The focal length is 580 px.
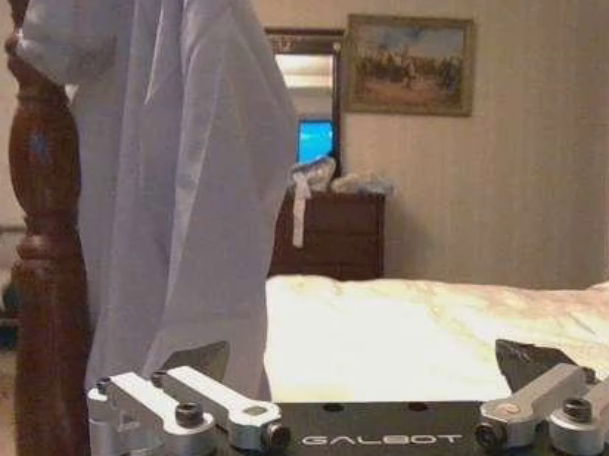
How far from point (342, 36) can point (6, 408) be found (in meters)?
2.751

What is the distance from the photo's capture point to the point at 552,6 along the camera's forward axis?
146.22 inches

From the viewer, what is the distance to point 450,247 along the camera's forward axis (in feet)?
12.552

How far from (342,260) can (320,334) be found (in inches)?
83.12

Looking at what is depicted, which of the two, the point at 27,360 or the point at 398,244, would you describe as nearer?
the point at 27,360

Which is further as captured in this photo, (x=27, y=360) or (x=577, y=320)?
(x=577, y=320)

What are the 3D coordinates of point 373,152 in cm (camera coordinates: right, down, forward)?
(45.6, -49.3, 378.0)

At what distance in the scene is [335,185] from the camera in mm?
3385

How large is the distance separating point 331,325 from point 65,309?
672 millimetres

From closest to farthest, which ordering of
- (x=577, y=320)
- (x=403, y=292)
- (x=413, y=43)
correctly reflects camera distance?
(x=577, y=320) → (x=403, y=292) → (x=413, y=43)

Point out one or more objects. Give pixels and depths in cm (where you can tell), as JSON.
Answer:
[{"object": "dark turned wooden pole", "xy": [43, 225], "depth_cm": 70.2}, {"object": "shirt", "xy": [174, 151]}]

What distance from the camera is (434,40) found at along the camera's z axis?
3.718 metres

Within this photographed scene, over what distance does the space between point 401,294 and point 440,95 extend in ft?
7.979

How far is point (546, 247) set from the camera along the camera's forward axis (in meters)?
3.824

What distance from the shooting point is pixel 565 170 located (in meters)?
3.787

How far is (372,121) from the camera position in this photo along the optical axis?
3764 mm

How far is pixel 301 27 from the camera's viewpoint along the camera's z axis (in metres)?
3.727

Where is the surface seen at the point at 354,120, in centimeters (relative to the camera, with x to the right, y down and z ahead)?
(32.9, -70.2, 376.3)
